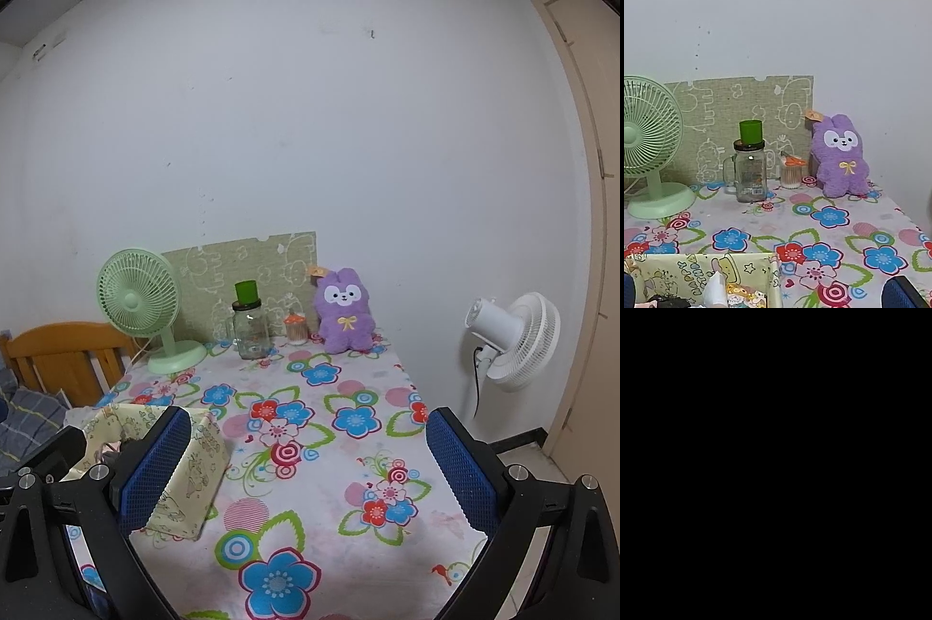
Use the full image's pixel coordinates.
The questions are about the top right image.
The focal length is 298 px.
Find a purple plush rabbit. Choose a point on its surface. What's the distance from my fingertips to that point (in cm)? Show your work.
Where the fingertips would meet: at (756, 266), depth ≈ 13.1 cm
Purple plush rabbit: at (839, 156), depth ≈ 69.8 cm
Ahead = object depth - fingertip depth = 69.8 - 13.1 = 56.7 cm
Right of the fingertips ≈ 20.2 cm
Down from the fingertips ≈ -11.2 cm
Total distance = √(ahead² + right² + down²) = √(56.7² + 20.2² + (-11.2)²) = 61.2 cm
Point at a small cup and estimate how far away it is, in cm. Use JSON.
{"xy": [791, 173], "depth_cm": 75.0}
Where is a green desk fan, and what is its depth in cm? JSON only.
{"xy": [638, 146], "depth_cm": 54.3}
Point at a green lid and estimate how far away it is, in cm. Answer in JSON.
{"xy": [751, 132], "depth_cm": 64.9}
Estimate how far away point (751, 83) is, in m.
0.733
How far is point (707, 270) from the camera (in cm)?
36.4
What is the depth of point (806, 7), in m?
0.654
